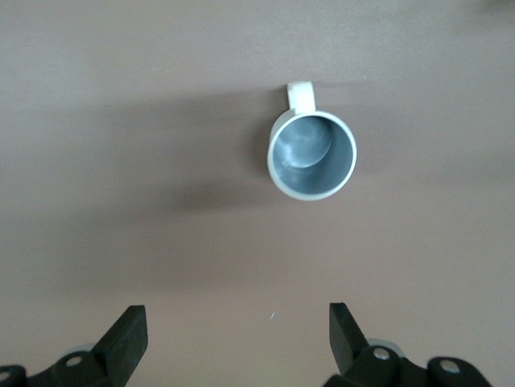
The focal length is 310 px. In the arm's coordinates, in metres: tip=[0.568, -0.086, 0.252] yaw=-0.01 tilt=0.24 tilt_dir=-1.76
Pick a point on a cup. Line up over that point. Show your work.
Cup: at (311, 147)
Where the gripper would land: (257, 174)
Offset right in the picture: about 0.068 m
Offset up in the picture: about 0.036 m
Picture right, in the arm's axes = (cos(yaw), sin(yaw)) = (cos(-0.01), sin(-0.01)) = (1.000, -0.010)
Picture up, in the arm's axes = (-sin(yaw), cos(yaw)) = (0.010, 1.000)
Move = offset right * picture right + offset up * picture up = 0.068 * (1.000, -0.010) + 0.036 * (0.010, 1.000) = (0.068, 0.035) m
New position = tip + move = (0.568, -0.086) + (0.068, 0.035) = (0.636, -0.051) m
Length of the move = sqrt(0.068^2 + 0.035^2) = 0.076 m
Lined up before the move (within 0.02 m)? 0.076 >= 0.02, so no
